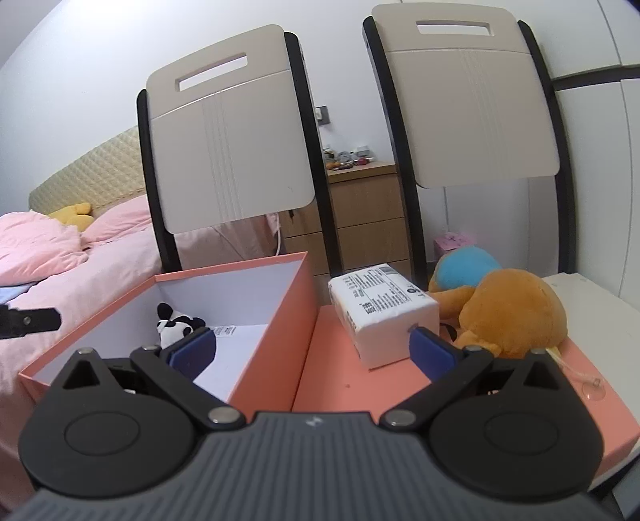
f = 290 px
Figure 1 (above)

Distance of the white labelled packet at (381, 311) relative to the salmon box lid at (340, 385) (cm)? My estimate is 8.2 cm.
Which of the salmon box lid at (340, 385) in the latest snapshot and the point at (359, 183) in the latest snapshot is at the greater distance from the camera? The point at (359, 183) in the latest snapshot.
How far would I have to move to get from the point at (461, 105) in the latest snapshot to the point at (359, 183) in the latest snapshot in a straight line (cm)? Roughly 50.2 cm in a straight line.
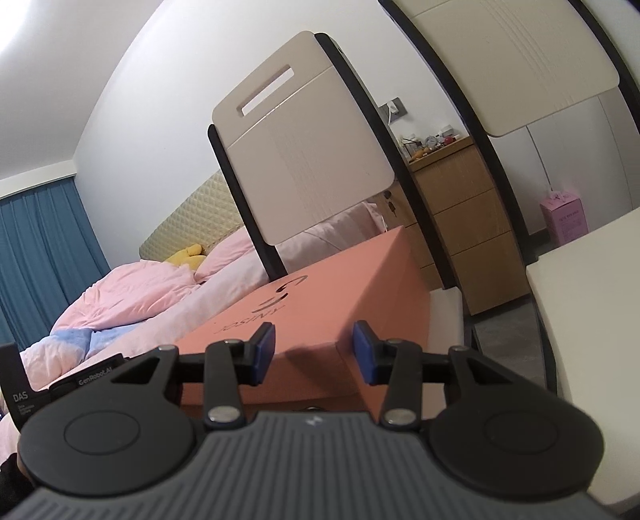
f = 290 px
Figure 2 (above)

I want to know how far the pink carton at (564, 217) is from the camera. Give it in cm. Roughly 71.9 cm.
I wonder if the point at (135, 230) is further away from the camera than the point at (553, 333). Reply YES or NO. YES
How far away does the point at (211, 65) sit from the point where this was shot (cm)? Depth: 141.6 cm.
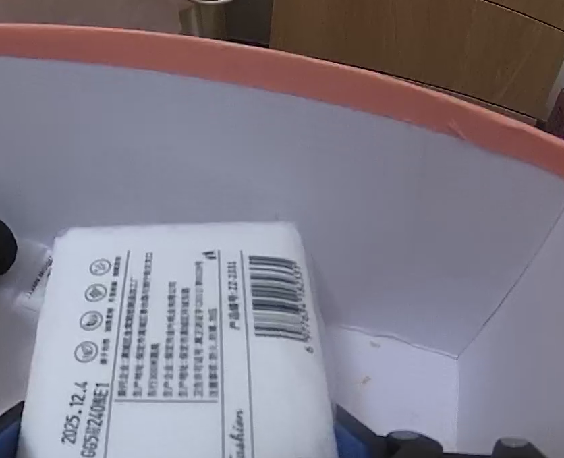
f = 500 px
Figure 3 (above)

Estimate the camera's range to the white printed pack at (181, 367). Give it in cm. Roughly 11.4 cm.
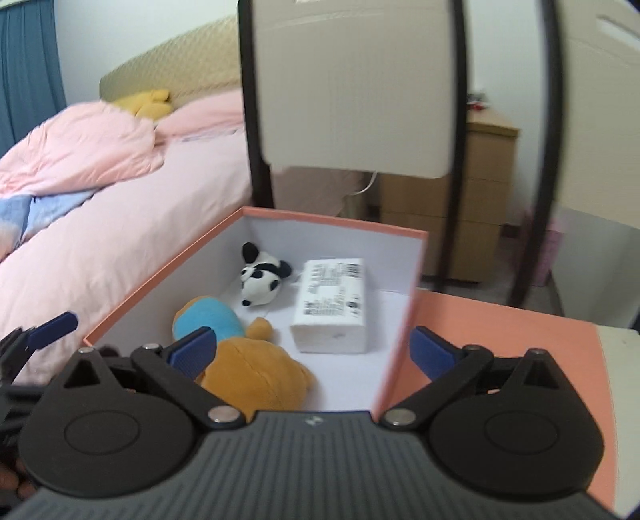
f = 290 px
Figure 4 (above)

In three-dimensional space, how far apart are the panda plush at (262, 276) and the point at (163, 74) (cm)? Roughly 146.2 cm.
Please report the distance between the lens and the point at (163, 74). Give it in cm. Around 121.7 cm.
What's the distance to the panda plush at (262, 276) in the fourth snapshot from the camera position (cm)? It's 41.5 cm away.
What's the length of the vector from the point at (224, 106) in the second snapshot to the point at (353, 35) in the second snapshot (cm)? It comes to 95.8 cm.
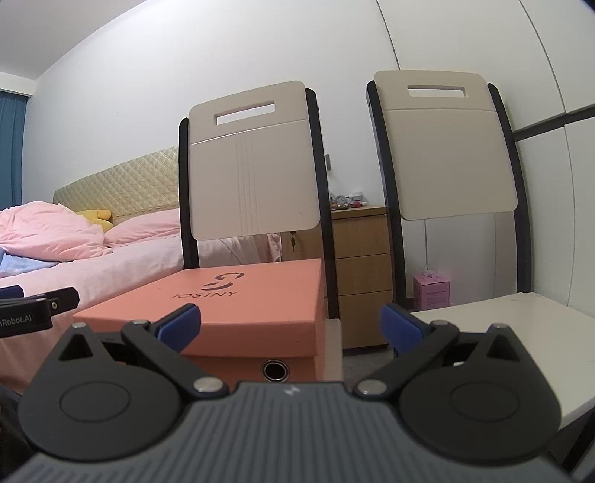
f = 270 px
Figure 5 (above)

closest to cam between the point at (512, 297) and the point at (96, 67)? The point at (512, 297), I think.
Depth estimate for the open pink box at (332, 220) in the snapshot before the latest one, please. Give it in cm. 42.1 cm, roughly.
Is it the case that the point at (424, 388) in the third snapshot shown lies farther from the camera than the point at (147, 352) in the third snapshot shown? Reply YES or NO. YES
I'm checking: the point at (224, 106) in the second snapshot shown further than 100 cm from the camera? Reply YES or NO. NO
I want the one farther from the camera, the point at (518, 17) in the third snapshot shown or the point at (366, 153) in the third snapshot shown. I think the point at (518, 17) in the third snapshot shown.
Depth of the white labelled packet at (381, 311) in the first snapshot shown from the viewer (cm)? Somewhere near 27.0 cm.
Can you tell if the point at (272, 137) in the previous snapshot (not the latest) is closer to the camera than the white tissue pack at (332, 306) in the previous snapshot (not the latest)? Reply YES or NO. NO
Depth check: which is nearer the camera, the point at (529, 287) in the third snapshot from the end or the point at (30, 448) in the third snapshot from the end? That would be the point at (30, 448) in the third snapshot from the end.
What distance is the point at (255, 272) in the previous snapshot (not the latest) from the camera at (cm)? About 41.4 cm.
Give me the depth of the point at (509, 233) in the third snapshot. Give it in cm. It's about 15.5 cm away.
